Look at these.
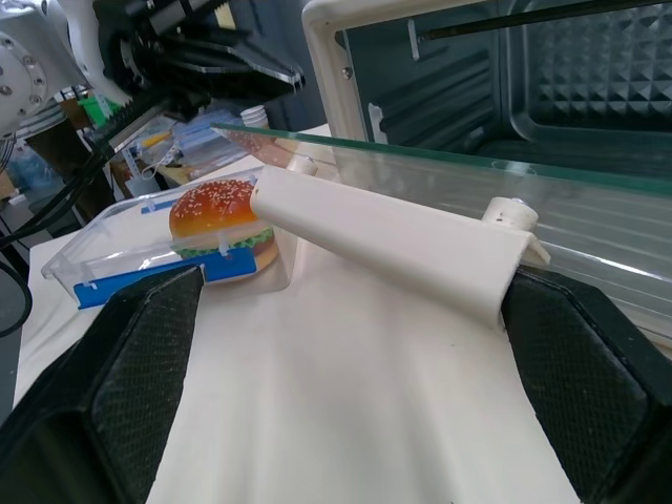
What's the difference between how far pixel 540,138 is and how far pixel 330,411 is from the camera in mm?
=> 145 millimetres
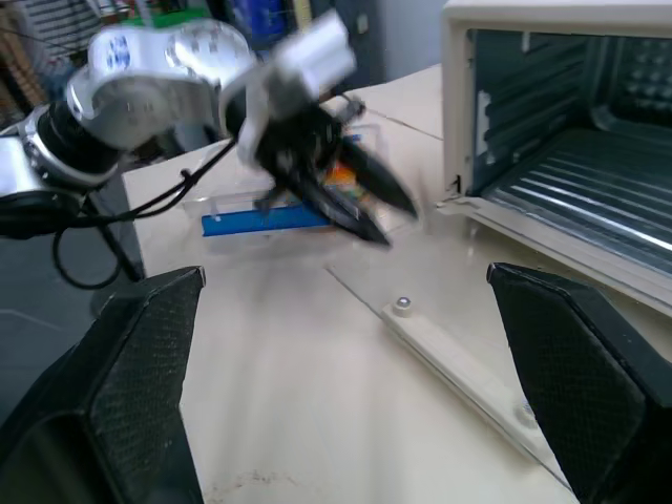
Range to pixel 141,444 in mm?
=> 67 millimetres
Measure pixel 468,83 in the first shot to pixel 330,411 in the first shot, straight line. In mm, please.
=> 279 millimetres
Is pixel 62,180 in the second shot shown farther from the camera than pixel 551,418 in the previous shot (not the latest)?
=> yes
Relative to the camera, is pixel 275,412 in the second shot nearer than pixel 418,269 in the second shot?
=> yes
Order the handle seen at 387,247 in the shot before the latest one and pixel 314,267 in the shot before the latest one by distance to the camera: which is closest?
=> the handle seen at 387,247 in the shot before the latest one
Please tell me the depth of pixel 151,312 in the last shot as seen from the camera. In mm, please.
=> 74 millimetres
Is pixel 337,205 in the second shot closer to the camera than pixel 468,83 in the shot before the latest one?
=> yes
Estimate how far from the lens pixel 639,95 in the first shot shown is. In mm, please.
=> 314 millimetres
